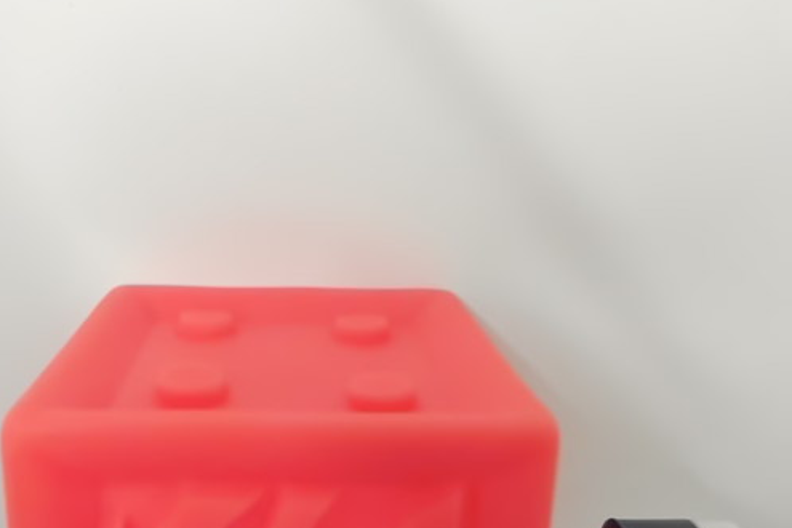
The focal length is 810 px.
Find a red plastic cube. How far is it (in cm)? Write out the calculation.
Position in the image: (282, 493)
Edge pixels: (8, 496), (551, 496)
Apparent size = 551 − 8 = 543 px
Physical size ≈ 5.3 cm
Distance = focal length × physical size ÷ apparent size = 810 × 5.3 ÷ 543 = 7.9 cm
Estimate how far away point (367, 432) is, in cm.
7.9
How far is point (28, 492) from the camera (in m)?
0.078
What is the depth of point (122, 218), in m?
0.118
